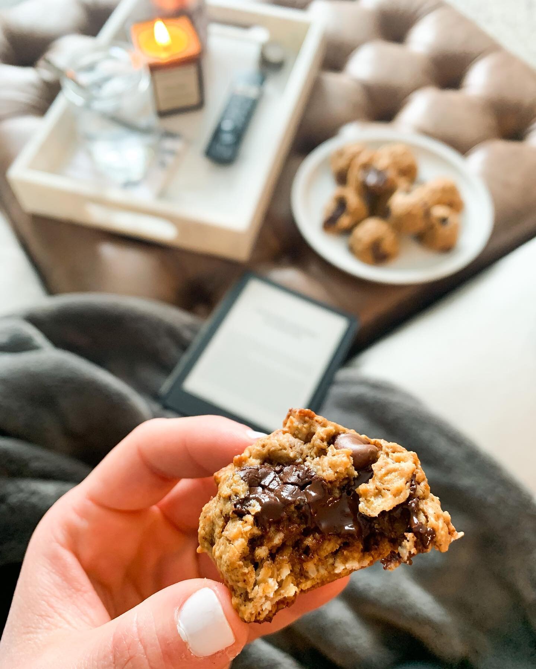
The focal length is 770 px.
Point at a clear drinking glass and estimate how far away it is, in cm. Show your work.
Location: (114, 112)
Edges: (96, 50), (133, 183)
Size in the image = sqrt((133 - 96)**2 + (183 - 50)**2) = 138 px
True size ~ 14.3 cm
Distance from the camera = focal length * true size / size in the image = 770 * 14.3 / 138 = 79.8 cm
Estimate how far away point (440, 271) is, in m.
0.772
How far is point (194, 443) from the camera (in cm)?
58.7
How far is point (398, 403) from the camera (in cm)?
69.5
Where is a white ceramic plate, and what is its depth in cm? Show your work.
Location: (410, 251)
Edges: (291, 194), (492, 225)
Size in the image = sqrt((492 - 291)**2 + (225 - 194)**2) = 203 px
True size ~ 21.4 cm
Distance from the camera = focal length * true size / size in the image = 770 * 21.4 / 203 = 81.2 cm
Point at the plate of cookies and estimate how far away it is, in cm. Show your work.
Location: (392, 206)
Edges: (293, 184), (492, 226)
Size in the image = sqrt((492 - 293)**2 + (226 - 184)**2) = 203 px
True size ~ 20.9 cm
Distance from the camera = focal length * true size / size in the image = 770 * 20.9 / 203 = 79.3 cm
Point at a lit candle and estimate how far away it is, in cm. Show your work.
Location: (171, 62)
Edges: (159, 19), (185, 110)
Size in the image = sqrt((185 - 159)**2 + (110 - 19)**2) = 95 px
True size ~ 9.8 cm
Distance from the camera = focal length * true size / size in the image = 770 * 9.8 / 95 = 79.4 cm
